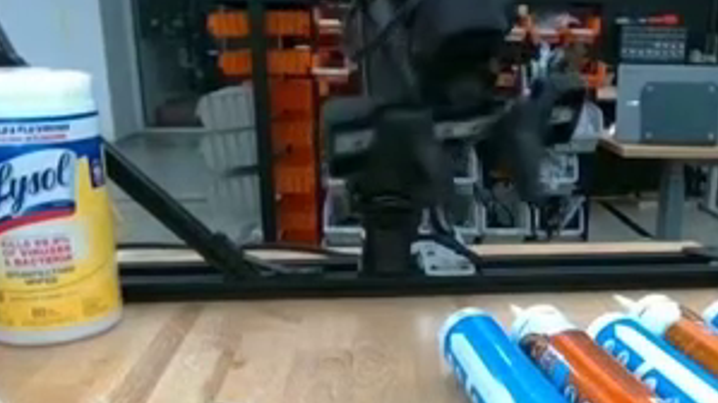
When the spot at column 142, row 29 and the spot at column 322, row 399 are compared by distance to the camera, the closer is the spot at column 322, row 399.
The spot at column 517, row 154 sits 0.51 m from the camera.
In camera coordinates, the spot at column 661, row 332 has a depth of 0.54 m.
Measured in 3D, the distance from the spot at column 260, row 193 to the spot at column 322, row 399 is 2.33 m.
The Euclidean distance from the spot at column 702, row 39 to the spot at column 517, row 154 measures 4.50 m.
Between the spot at column 222, row 185 and the spot at column 702, row 39, the one lying at greater depth is the spot at column 702, row 39.
As the crow flies, the spot at column 661, row 332 to the spot at column 222, row 185 is 2.55 m.
From the viewpoint of this photo, the spot at column 260, row 193 is 2.84 m away.
